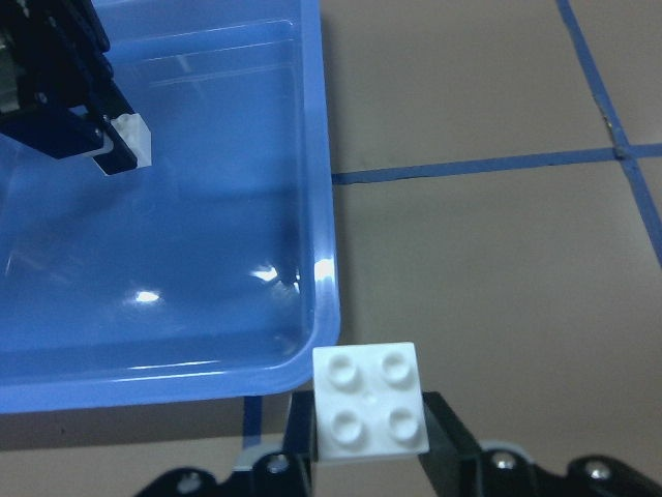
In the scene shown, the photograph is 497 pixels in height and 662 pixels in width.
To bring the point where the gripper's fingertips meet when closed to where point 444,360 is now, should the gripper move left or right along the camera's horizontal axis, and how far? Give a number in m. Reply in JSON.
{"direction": "right", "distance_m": 0.049}

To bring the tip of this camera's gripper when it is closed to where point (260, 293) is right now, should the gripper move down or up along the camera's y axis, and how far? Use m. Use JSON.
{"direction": "up", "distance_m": 0.031}

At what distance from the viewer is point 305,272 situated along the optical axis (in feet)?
0.957

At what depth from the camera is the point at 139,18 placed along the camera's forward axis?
1.302 feet

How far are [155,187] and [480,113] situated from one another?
0.767ft

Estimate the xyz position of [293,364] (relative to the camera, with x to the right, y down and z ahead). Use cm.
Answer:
(-1.9, 5.7, 23.9)

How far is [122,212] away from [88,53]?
0.102 metres

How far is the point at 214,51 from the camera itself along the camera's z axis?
39.4 centimetres

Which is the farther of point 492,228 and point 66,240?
point 66,240

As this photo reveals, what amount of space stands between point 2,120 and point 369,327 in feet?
0.692

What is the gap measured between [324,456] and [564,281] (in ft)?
0.647

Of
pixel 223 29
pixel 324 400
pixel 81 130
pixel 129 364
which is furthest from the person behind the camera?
pixel 223 29

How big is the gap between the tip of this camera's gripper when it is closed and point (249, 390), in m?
0.092

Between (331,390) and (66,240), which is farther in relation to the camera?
(66,240)

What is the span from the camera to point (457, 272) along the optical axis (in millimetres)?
285

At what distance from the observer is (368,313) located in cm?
28.0

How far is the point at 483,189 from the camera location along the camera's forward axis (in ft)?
1.010

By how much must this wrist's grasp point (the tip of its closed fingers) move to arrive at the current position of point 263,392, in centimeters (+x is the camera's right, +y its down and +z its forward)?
(-4.6, 1.2, 7.4)

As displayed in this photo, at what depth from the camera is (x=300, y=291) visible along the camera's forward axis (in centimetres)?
28.9

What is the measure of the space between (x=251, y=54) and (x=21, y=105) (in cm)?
20.4

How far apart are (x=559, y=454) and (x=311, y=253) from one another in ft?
0.528

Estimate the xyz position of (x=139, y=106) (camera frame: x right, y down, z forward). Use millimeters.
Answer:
(-151, -113, 376)

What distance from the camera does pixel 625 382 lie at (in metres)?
0.247

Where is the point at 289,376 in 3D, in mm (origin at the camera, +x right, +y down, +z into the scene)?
(-21, 62, 236)

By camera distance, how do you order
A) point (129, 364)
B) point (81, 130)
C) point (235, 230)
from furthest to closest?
1. point (235, 230)
2. point (129, 364)
3. point (81, 130)

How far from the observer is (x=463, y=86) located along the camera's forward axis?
348mm
